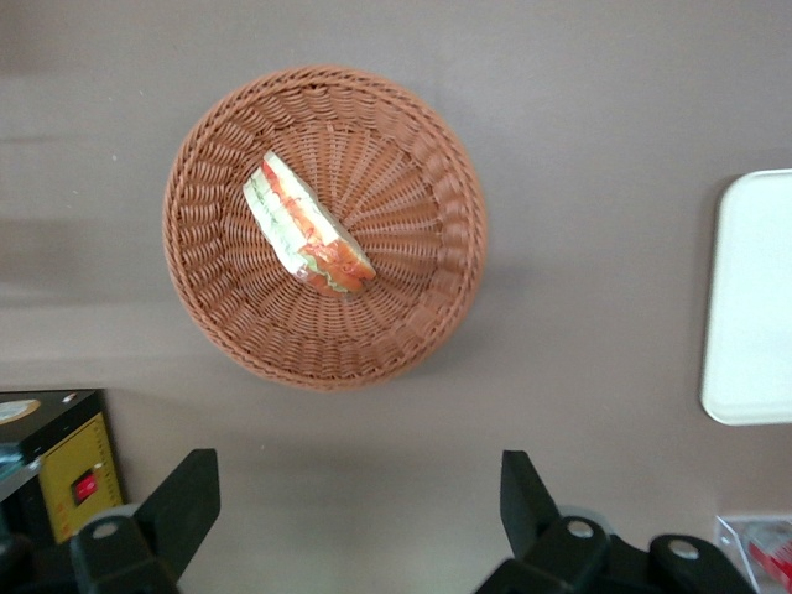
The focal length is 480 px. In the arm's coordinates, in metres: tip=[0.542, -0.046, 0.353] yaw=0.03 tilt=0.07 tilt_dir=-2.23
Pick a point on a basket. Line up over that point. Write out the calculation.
Basket: pixel (378, 155)
Spot straight below the gripper: (399, 284)
Gap right in the image ≈ -0.018 m
Gap up in the image ≈ 0.125 m
Image right, in the arm's axes = (cos(yaw), sin(yaw)) = (cos(0.03), sin(0.03)) = (1.000, 0.030)
Image up, in the arm's axes = (-sin(yaw), cos(yaw)) = (-0.030, 1.000)
Move = gap right * image right + gap up * image up = -0.018 * (1.000, 0.030) + 0.125 * (-0.030, 1.000) = (-0.022, 0.124) m
Goal = tip + move = (0.542, -0.046) + (-0.022, 0.124) = (0.520, 0.078) m
Distance to move = sqrt((-0.022)^2 + 0.124^2) = 0.126 m
Lined up to begin with (within 0.02 m)? 0.126 >= 0.02, so no
